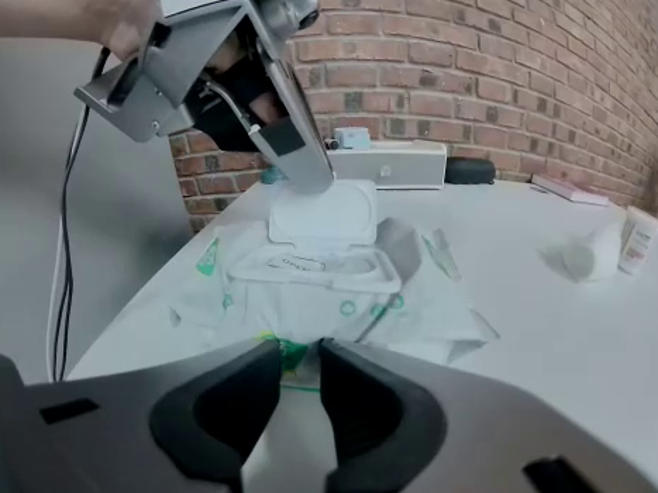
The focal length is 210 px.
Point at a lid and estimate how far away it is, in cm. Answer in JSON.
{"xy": [321, 213], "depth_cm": 15.9}
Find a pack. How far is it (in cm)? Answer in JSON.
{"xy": [443, 302], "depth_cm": 9.2}
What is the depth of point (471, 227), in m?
0.23
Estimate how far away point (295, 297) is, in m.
0.12
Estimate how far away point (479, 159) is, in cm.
38.2
